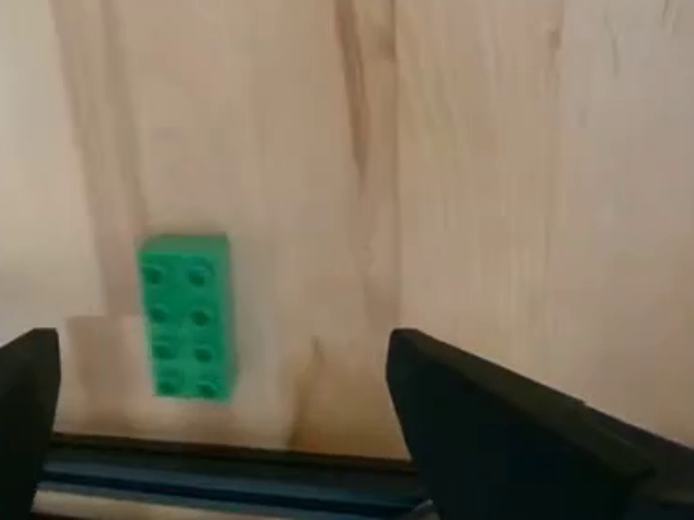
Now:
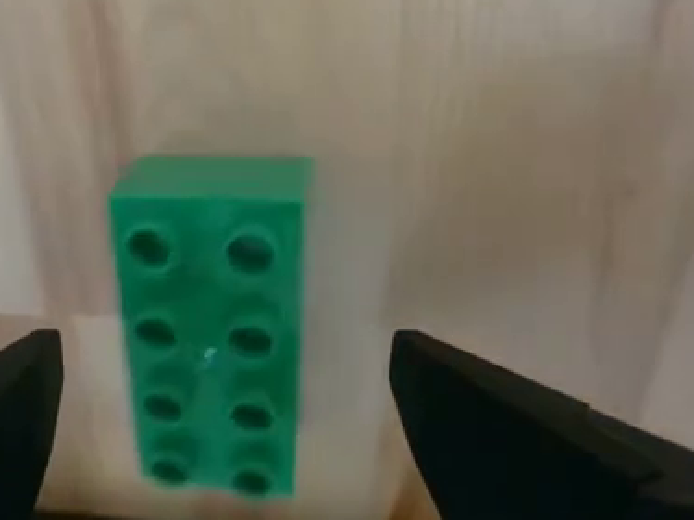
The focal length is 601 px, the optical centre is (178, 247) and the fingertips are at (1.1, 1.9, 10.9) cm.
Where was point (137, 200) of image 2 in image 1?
[153, 255]
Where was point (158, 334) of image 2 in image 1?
[158, 316]
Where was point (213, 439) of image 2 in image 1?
[188, 369]
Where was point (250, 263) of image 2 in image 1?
[197, 282]
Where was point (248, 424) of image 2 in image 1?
[202, 360]
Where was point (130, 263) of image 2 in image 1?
[147, 285]
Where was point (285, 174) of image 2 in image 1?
[217, 244]
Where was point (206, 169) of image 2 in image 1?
[182, 242]
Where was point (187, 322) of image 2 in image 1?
[173, 311]
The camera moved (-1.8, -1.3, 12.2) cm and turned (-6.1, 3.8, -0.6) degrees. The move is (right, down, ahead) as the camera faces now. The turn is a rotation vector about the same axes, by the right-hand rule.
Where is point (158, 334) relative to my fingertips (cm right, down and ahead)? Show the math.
Match in image 1: (158, 316)
Lens distortion: small
With the camera's turn undone = (158, 316) rotated by (6.1, -3.8, 0.6) degrees = (118, 251)
Shift in y = 251 − 334 = -83 px
Pixels from centre = 251 − 247 = 4 px
Depth = (focal length × move down − pixels from centre × move ahead) / shift = (601 × (-1.3) − 4 × 12.2) / (-83) = (-781.3 − 48.8) / (-83) = -830.1 / (-83) = 10.0 cm
Right of the camera = (x − centre x) × depth / focal length = (158 − 178) × 10.0 / 601 = -0.3 cm
Down from the camera = (y − centre y) × depth / focal length = (334 − 247) × 10.0 / 601 = 1.4 cm
Offset = (right, down, depth) − fingertips = (-0.3, 1.4, 10.0) − (1.1, 1.9, 10.9) = (-1.4, -0.5, -0.9) cm
Between the fingers? yes
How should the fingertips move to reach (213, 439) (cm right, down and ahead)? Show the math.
Match in image 1: (188, 369)
Lens distortion: small
With the camera's turn undone = (188, 369) rotated by (6.1, -3.8, 0.6) degrees = (147, 304)
Shift in y = 304 − 439 = -135 px
Pixels from centre = 304 − 247 = 57 px
Depth = (focal length × move down − pixels from centre × move ahead) / shift = (601 × (-1.3) − 57 × 12.2) / (-135) = (-781.3 − 695.4) / (-135) = -1476.7 / (-135) = 10.9 cm
Right of the camera = (x − centre x) × depth / focal length = (213 − 178) × 10.9 / 601 = 0.6 cm
Down from the camera = (y − centre y) × depth / focal length = (439 − 247) × 10.9 / 601 = 3.5 cm
Offset = (right, down, depth) − fingertips = (0.6, 3.5, 10.9) − (1.1, 1.9, 10.9) = (-0.5, 1.6, 0.0) cm
Between the fingers? maybe
